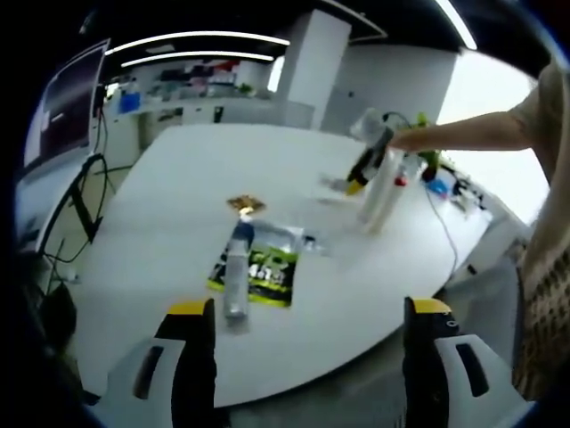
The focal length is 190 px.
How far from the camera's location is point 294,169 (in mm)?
569

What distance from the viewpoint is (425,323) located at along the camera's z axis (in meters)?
0.071

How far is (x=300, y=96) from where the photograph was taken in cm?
236.6

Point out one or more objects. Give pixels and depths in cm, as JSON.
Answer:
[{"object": "green sachet", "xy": [268, 272], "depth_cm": 25.8}]

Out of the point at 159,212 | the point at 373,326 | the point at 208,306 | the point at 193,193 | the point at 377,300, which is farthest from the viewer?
the point at 193,193

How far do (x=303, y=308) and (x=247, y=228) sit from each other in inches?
6.47

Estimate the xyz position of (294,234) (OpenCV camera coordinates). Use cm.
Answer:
(-1.6, 2.6, 33.7)

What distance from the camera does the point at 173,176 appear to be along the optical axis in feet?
1.303

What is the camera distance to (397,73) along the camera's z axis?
6.330ft

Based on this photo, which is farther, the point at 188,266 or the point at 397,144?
the point at 397,144

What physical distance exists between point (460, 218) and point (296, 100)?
2577 millimetres

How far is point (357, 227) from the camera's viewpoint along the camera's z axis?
0.403m

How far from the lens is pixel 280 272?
264mm

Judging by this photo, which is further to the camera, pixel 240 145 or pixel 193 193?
pixel 240 145

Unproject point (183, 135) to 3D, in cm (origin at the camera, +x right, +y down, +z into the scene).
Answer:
(-55.0, -38.4, 67.2)

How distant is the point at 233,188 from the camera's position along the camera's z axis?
412mm

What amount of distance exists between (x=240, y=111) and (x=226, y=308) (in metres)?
1.270

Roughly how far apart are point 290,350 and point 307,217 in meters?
0.263
